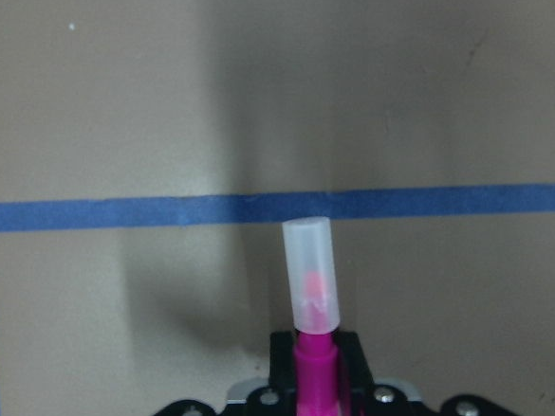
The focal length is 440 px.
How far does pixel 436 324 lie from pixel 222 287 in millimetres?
77

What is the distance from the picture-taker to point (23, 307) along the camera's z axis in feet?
0.49

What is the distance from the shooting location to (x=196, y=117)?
0.475 ft

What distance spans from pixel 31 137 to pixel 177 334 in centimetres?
8.1

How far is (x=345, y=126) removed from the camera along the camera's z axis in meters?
0.15

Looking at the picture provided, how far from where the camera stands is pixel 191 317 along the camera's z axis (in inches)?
5.99

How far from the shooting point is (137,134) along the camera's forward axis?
0.14 metres

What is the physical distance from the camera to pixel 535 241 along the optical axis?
15.4 centimetres

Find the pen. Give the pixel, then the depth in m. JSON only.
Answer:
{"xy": [313, 382], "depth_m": 0.128}

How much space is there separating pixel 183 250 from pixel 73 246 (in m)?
0.04

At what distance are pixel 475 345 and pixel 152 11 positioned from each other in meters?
0.16

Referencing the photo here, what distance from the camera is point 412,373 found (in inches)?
6.22

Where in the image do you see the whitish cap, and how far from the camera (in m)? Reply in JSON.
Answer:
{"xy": [307, 271], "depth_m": 0.139}

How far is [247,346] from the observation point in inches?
6.08

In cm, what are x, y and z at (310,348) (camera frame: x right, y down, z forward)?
(1.0, 4.4, 14.0)

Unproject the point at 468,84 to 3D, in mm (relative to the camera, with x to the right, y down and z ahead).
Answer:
(64, -42, 147)
